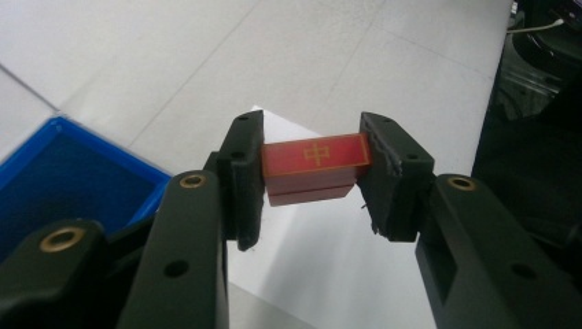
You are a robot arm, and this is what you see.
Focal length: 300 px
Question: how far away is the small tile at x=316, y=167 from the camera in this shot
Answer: 9.7cm.

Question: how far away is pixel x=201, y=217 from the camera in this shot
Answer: 6.5cm.

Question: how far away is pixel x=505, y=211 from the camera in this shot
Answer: 6.7cm.

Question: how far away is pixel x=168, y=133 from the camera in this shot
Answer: 18.8cm.

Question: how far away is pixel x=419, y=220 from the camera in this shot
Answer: 8.4cm.

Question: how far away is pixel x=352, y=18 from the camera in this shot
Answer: 24.8cm.

